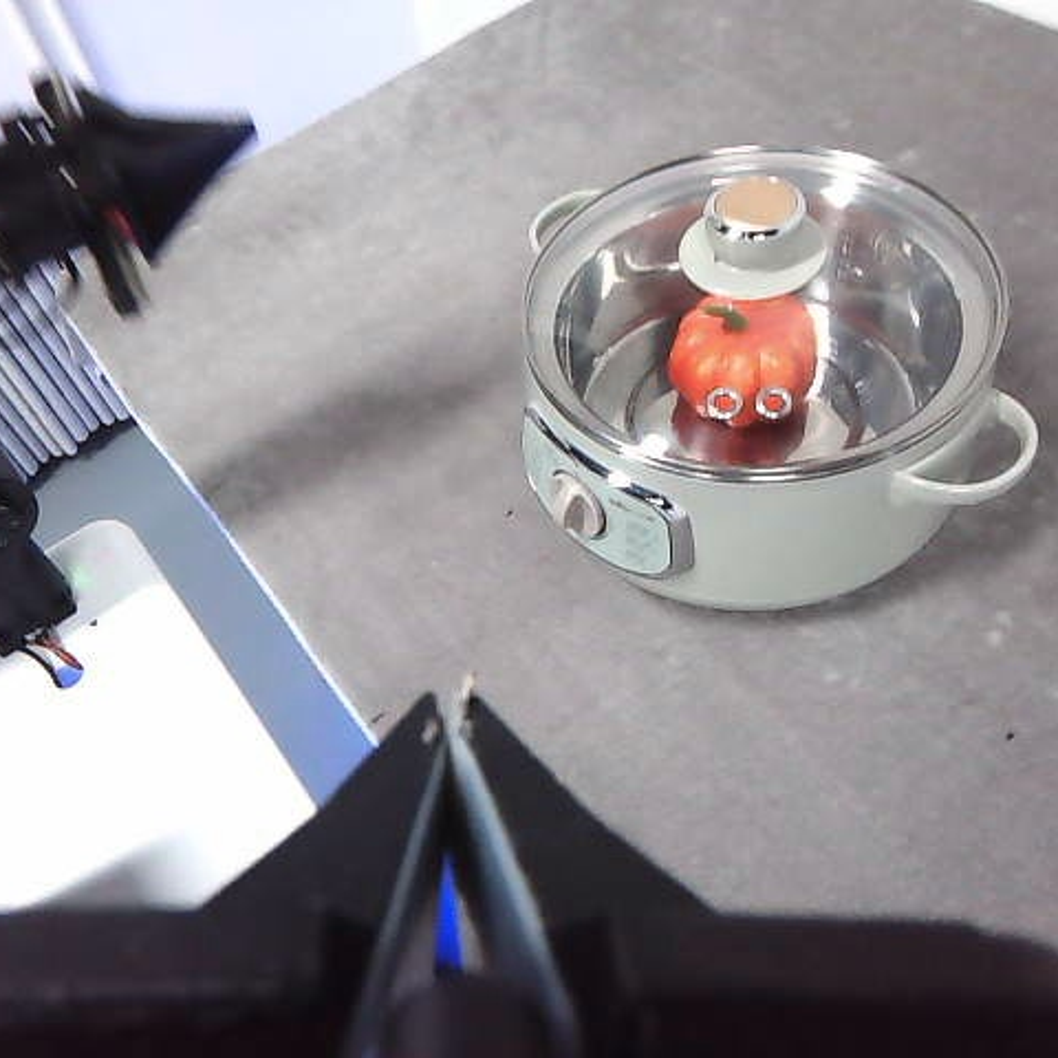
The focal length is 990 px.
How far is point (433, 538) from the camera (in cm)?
63.7
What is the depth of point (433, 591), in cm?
61.4
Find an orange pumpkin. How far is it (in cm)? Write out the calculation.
Pixel: (743, 353)
Edges: (668, 361), (814, 361)
Span in the image = 814 - 668 = 146 px
Actual span: about 7.7 cm
Distance = focal length * actual span / span in the image = 990 * 7.7 / 146 = 52.2 cm
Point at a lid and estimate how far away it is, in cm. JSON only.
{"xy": [832, 347], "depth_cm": 59.8}
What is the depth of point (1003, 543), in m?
0.563
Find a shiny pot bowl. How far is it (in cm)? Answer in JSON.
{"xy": [792, 512], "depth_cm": 46.8}
